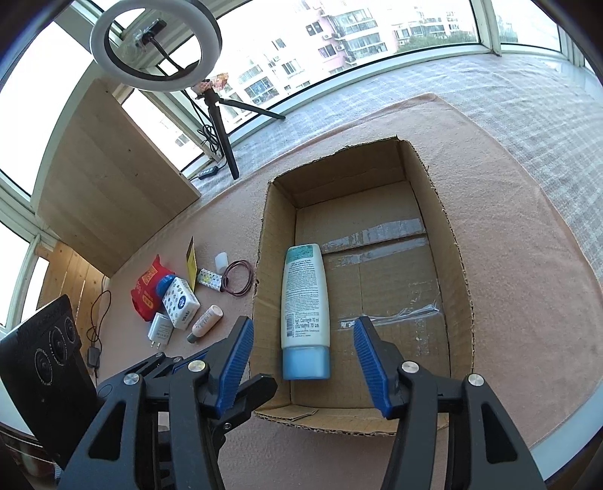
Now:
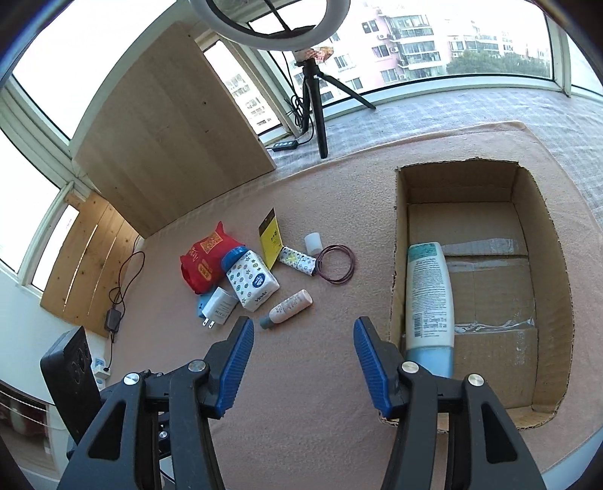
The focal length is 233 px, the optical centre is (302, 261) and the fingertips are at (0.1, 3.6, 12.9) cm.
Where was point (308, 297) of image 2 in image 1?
[218, 311]
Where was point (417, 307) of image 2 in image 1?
[289, 308]
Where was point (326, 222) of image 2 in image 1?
[232, 241]
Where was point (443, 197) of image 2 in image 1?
[328, 194]
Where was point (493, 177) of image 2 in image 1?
[375, 160]
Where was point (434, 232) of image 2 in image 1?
[319, 231]
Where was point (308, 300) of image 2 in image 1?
[218, 314]
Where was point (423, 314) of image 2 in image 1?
[294, 315]
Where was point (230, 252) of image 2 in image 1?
[161, 281]
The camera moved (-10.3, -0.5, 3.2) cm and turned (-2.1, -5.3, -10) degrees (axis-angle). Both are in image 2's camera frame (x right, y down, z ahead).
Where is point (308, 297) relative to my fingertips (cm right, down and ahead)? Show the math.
In image 1: (218, 311)
Lens distortion: too large to triangulate
Depth by eye ≈ 27.3 cm
Right of the camera = (x - centre x) * depth / focal length = (308 - 302) * 27.3 / 233 = 0.7 cm
Down from the camera = (y - centre y) * depth / focal length = (297 - 261) * 27.3 / 233 = 4.2 cm
From the fingertips = (right, down, depth) - fingertips = (0.7, 4.2, 27.3) - (0.1, 3.6, 12.9) = (0.6, 0.6, 14.4) cm
Between the fingers? no
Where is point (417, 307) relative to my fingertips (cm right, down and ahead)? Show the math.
In image 1: (289, 308)
Lens distortion: too large to triangulate
Depth by eye ≈ 19.2 cm
Right of the camera ≈ 10.4 cm
Down from the camera ≈ 4.1 cm
From the fingertips = (right, down, depth) - fingertips = (10.4, 4.1, 19.2) - (0.1, 3.6, 12.9) = (10.3, 0.5, 6.3) cm
Between the fingers? no
